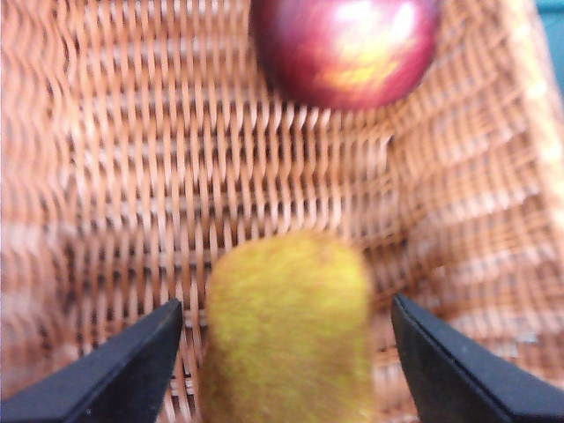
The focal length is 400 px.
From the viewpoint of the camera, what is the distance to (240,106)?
17.0cm

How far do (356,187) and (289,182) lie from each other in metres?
0.03

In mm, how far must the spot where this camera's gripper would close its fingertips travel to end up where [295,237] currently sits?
22

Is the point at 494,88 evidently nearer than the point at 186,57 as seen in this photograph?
Yes

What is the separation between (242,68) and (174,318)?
0.11 meters

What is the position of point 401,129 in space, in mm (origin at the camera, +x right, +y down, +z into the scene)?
(48, -35, 169)

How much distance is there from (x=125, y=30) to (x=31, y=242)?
0.314 feet

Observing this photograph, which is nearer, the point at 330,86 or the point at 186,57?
the point at 330,86

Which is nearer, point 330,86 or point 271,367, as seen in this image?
point 271,367

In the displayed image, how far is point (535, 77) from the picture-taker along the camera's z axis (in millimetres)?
127

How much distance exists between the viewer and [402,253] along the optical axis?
16.6cm

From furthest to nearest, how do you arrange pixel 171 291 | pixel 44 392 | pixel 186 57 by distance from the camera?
pixel 186 57 → pixel 171 291 → pixel 44 392

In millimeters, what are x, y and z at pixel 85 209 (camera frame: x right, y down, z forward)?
(-77, -1, 153)

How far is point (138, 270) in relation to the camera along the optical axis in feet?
0.49

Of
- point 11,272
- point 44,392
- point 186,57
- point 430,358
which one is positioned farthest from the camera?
point 186,57

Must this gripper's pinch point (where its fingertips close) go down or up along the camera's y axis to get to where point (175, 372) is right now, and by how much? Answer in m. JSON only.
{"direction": "down", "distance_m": 0.028}

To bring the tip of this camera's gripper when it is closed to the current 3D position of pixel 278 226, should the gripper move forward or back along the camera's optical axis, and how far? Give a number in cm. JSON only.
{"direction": "forward", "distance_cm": 3.9}

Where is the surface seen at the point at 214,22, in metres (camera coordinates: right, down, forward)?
(-0.032, -0.083, 0.176)

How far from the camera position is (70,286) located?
0.14m

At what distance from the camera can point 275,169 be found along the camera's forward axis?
6.56 inches

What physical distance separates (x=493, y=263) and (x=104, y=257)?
0.453 feet

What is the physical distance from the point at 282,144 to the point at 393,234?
0.198ft

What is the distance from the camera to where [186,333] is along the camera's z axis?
0.15 metres

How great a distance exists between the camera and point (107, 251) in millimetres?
151

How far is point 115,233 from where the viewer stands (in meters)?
0.15

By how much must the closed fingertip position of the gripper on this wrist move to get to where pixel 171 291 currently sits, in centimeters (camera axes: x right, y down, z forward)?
(-4.5, 0.0, 2.7)
